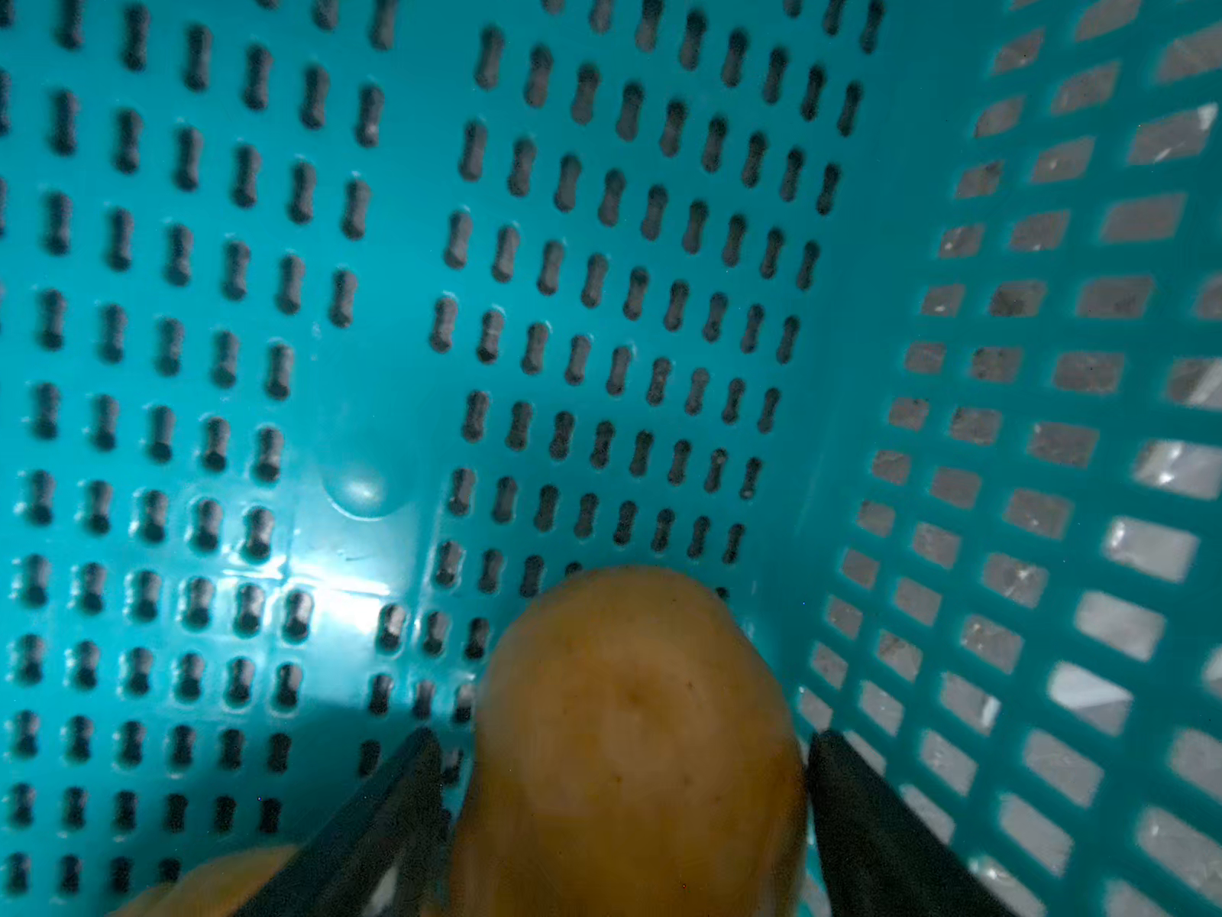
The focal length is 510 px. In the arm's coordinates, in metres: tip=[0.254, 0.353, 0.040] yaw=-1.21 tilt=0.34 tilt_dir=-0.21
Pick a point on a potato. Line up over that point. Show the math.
Potato: at (637, 800)
Going straight down, the gripper lands at: (636, 752)
Offset right in the picture ≈ -0.004 m
Offset up in the picture ≈ 0.009 m (measured in the arm's xy plane; from this camera angle, the point appears below the landing spot)
Picture right, in the arm's axes = (cos(yaw), sin(yaw)) = (cos(-1.21), sin(-1.21)) = (0.353, -0.936)
Picture up, in the arm's axes = (-sin(yaw), cos(yaw)) = (0.936, 0.353)
Move = offset right × picture right + offset up × picture up = -0.004 × (0.353, -0.936) + 0.009 × (0.936, 0.353) = (0.007, 0.007) m
Target = tip + move = (0.254, 0.353) + (0.007, 0.007) = (0.261, 0.360) m
Distance to move = √(0.007² + 0.007²) = 0.010 m
Lined up to begin with (within 0.02 m)? 0.010 < 0.02, so yes
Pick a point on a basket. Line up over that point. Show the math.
Basket: at (891, 313)
Going straight down, the gripper lands at: (636, 752)
Offset right in the picture ≈ 0.059 m
Offset up in the picture ≈ 0.076 m
Picture right, in the arm's axes = (cos(yaw), sin(yaw)) = (cos(-1.21), sin(-1.21)) = (0.353, -0.936)
Picture up, in the arm's axes = (-sin(yaw), cos(yaw)) = (0.936, 0.353)
Move = offset right × picture right + offset up × picture up = 0.059 × (0.353, -0.936) + 0.076 × (0.936, 0.353) = (0.092, -0.028) m
Target = tip + move = (0.254, 0.353) + (0.092, -0.028) = (0.346, 0.325) m
Distance to move = √(0.092² + (-0.028)²) = 0.096 m
Lined up to begin with (within 0.02 m)? 0.096 ≥ 0.02, so no
